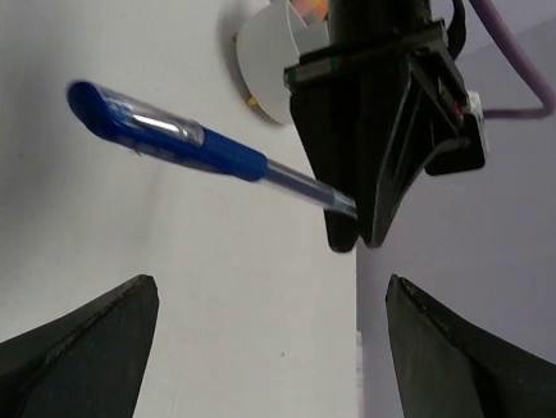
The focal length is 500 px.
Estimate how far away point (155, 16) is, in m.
0.515
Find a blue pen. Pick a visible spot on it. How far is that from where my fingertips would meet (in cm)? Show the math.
Where the fingertips would meet: at (269, 289), depth: about 14.9 cm
Blue pen: at (127, 122), depth: about 10.6 cm
Forward = object depth - fingertip depth = 10.6 - 14.9 = -4.3 cm
Right of the fingertips: about -2.9 cm
Down from the fingertips: about -4.0 cm
Straight-line distance = sqrt(forward^2 + right^2 + down^2) = sqrt((-4.3)^2 + (-2.9)^2 + (-4.0)^2) = 6.5 cm
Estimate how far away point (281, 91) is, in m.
0.592
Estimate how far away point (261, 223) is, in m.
0.584
